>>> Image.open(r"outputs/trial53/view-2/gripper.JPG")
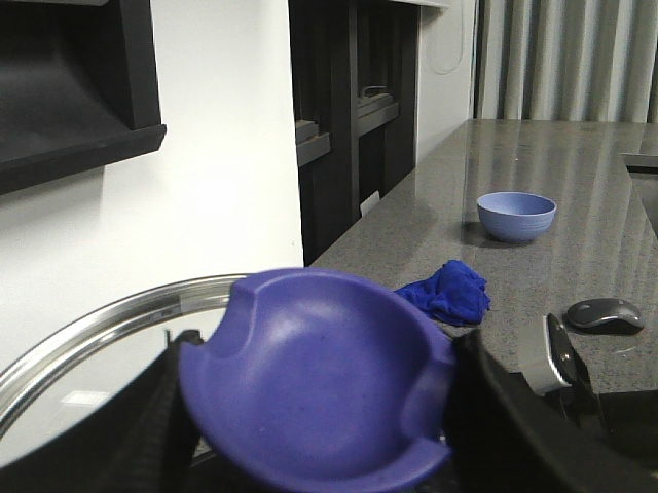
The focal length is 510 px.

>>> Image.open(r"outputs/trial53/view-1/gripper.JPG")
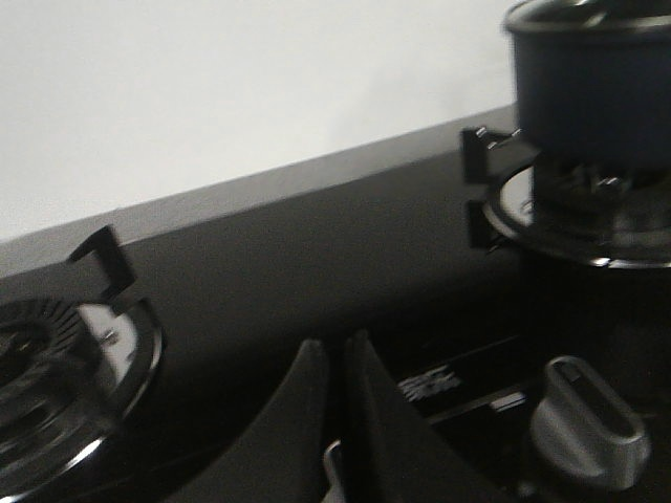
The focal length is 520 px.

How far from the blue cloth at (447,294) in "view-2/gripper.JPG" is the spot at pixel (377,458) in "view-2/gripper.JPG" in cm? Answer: 68.9 cm
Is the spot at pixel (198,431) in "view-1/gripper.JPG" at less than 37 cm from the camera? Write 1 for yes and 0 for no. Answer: 1
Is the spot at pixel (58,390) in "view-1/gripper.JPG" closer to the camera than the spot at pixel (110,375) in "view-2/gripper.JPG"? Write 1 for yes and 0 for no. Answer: 0
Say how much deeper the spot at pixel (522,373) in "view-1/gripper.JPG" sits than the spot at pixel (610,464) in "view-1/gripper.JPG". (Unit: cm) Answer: 6.8 cm
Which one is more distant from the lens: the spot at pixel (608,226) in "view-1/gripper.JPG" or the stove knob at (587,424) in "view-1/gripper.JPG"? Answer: The spot at pixel (608,226) in "view-1/gripper.JPG"
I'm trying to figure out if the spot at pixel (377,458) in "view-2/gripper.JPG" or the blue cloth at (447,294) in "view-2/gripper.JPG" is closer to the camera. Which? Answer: The spot at pixel (377,458) in "view-2/gripper.JPG"
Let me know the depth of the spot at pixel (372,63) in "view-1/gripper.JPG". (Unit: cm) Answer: 56.1 cm
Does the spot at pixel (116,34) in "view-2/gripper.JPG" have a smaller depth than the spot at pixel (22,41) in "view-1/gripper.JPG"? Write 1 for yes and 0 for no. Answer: 1
